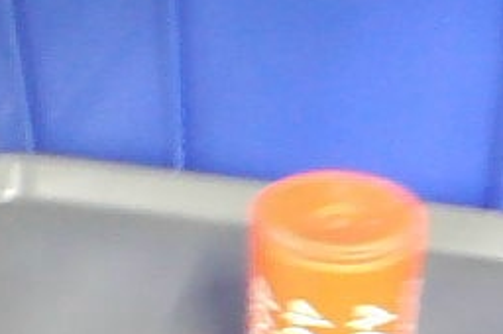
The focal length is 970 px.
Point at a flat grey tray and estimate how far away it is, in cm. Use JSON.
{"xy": [34, 299], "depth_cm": 35.4}
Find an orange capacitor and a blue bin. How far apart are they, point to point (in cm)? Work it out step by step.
Orange capacitor: at (336, 329), depth ≈ 24.9 cm
Blue bin: at (425, 4), depth ≈ 36.5 cm
Offset across the image ≈ 11.8 cm
Depth offset = 36.5 - 24.9 = 11.6 cm
Distance = √(offset across the image² + depth offset²) = √(11.8² + 11.6²) = 16.5 cm
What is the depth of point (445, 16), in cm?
36.6
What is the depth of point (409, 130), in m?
0.39
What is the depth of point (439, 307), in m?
0.36
